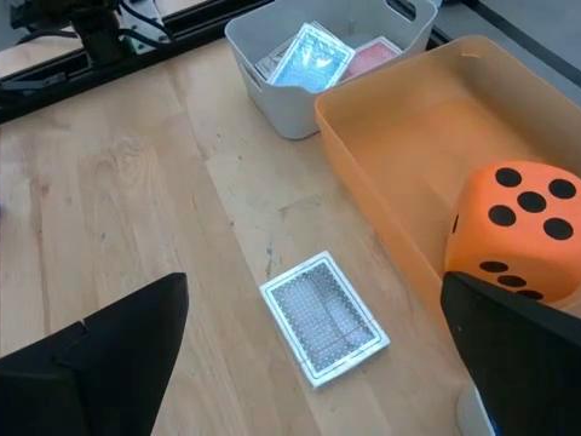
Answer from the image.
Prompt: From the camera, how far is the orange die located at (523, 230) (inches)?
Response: That's 10.0 in.

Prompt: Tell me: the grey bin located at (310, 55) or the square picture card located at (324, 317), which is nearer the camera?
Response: The square picture card is in front.

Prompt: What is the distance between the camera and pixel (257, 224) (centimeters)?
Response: 37.7 cm, roughly.

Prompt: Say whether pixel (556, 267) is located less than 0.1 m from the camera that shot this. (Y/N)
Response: N

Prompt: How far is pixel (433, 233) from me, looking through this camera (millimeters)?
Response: Depth: 350 mm.

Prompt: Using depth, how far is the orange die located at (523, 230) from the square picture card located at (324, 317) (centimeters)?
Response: Best guess: 14.9 cm.

